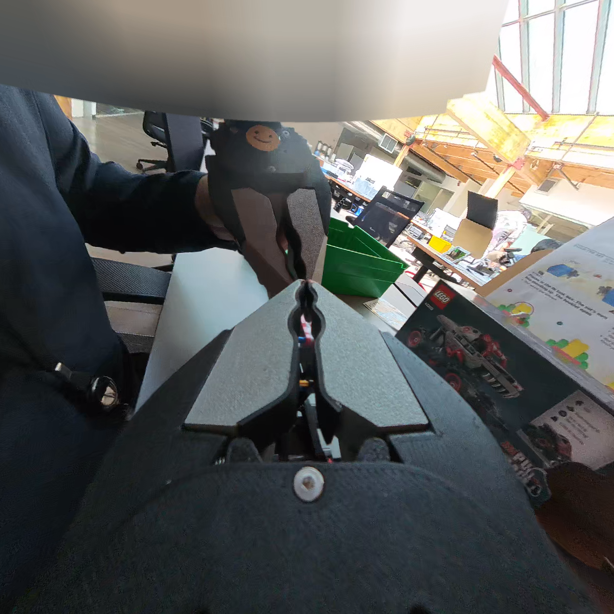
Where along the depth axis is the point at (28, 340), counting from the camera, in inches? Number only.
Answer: 6.8
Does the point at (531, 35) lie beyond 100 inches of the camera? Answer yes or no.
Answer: yes
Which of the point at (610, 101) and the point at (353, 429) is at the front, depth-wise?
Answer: point at (353, 429)
